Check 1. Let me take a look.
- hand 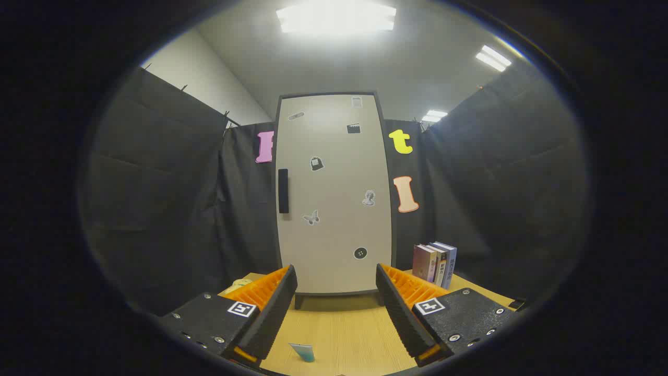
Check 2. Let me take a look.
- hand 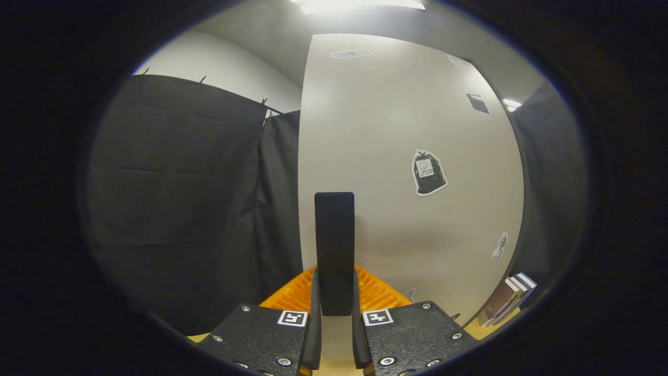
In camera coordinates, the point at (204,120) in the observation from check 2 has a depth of 0.67 meters.
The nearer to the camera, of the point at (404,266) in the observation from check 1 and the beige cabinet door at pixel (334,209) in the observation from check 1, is the beige cabinet door at pixel (334,209) in the observation from check 1.
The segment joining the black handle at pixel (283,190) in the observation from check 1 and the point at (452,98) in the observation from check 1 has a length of 3.42 meters.
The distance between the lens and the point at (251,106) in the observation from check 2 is 1.04 meters.
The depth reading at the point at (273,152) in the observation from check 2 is 1.09 meters.
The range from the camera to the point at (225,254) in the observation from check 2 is 0.76 meters.
